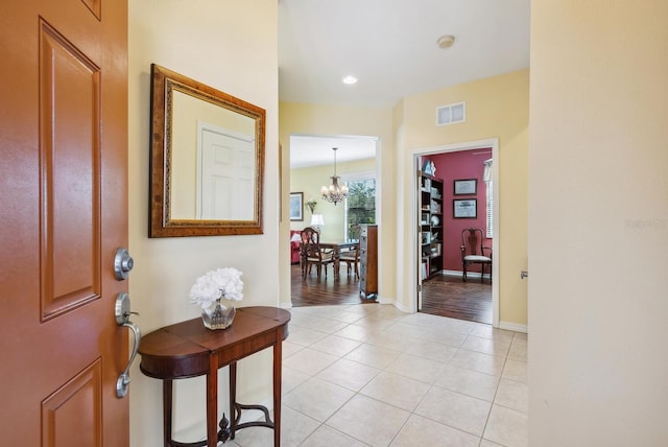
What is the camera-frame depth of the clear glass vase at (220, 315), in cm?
143.7
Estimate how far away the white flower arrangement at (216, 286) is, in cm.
139.8
